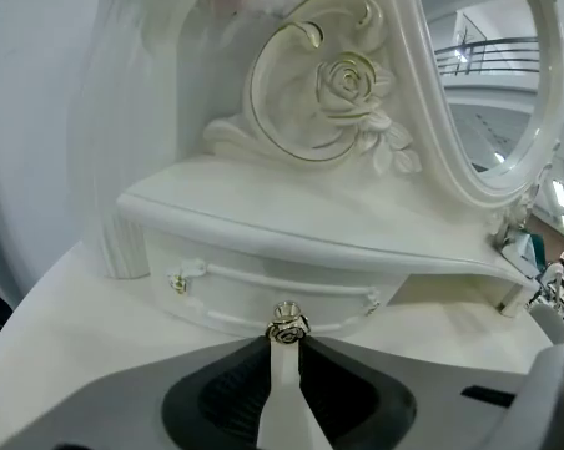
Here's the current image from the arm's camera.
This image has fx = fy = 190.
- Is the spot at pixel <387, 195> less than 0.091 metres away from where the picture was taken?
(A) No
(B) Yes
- A
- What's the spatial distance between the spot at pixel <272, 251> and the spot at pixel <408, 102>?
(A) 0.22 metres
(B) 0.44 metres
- A
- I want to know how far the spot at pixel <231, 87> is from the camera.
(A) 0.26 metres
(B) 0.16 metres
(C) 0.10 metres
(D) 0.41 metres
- B
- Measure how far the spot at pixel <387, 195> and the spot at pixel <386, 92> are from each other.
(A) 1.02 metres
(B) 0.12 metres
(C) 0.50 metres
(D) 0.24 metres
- B
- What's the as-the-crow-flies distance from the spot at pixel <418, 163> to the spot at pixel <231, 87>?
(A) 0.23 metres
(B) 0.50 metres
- A
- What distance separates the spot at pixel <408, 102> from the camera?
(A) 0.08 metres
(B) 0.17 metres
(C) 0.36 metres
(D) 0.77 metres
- B
